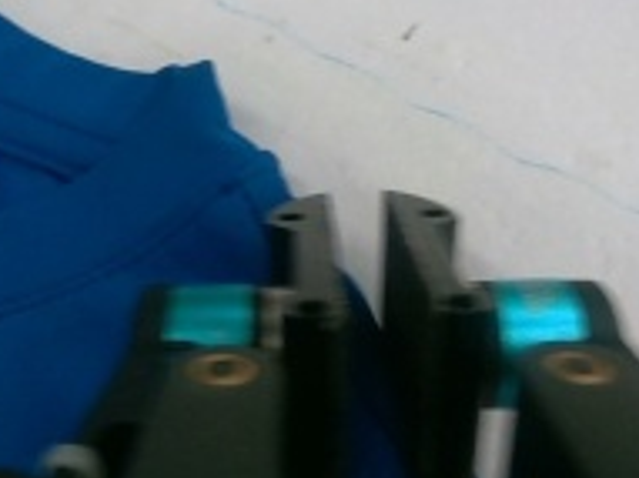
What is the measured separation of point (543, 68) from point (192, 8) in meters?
0.07

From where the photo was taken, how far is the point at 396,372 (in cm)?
9.1

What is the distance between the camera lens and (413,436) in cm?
8.6

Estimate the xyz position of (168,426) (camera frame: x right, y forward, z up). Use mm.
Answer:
(-13, 62, -16)

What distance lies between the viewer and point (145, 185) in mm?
103

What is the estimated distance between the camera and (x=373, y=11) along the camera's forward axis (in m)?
0.14

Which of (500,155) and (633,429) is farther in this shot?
(500,155)

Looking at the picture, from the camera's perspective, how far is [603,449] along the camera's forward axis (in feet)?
0.20

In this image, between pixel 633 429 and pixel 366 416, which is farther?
pixel 366 416

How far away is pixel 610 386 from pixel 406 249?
28 mm

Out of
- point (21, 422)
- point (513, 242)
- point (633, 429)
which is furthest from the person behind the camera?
point (513, 242)

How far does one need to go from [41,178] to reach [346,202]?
2.04 inches

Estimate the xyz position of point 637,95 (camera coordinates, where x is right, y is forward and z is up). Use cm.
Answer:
(5.5, 13.1, 2.5)

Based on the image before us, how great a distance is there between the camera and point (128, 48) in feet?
0.44

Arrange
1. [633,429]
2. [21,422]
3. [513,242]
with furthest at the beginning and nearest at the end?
[513,242], [21,422], [633,429]

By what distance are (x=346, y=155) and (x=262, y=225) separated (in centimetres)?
2.9

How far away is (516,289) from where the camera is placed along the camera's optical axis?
3.30 inches

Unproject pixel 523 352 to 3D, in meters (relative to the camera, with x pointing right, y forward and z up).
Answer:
(0.021, 0.075, -0.012)

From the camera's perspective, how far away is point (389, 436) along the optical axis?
0.303 feet

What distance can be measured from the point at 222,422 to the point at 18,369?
0.04 m

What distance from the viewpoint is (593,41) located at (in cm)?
13.6
